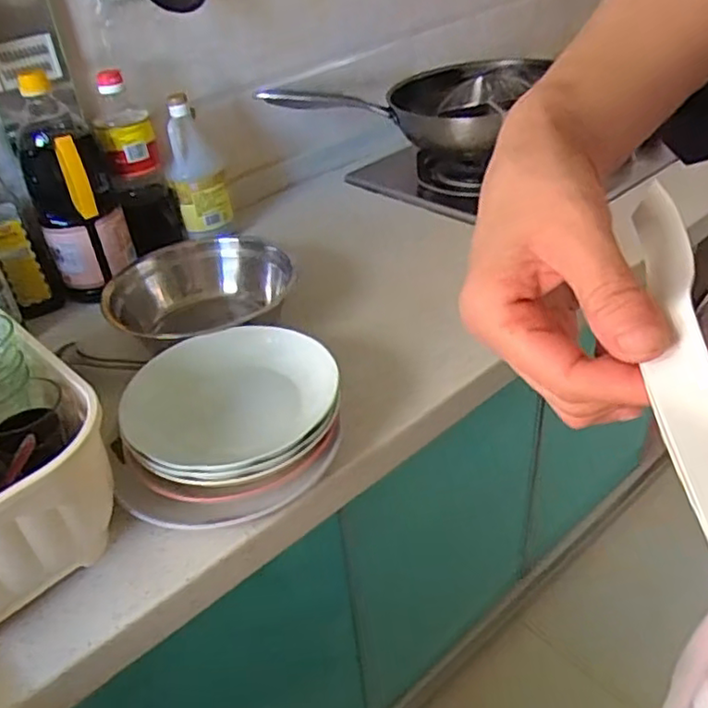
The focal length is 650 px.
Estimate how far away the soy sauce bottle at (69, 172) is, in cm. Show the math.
Edges: (20, 72), (98, 300)
True span ~ 31.2 cm
Apparent span = sqrt((98 - 20)**2 + (300 - 72)**2) = 241 px
Depth = focal length * true span / apparent span = 650 * 31.2 / 241 = 84.1 cm
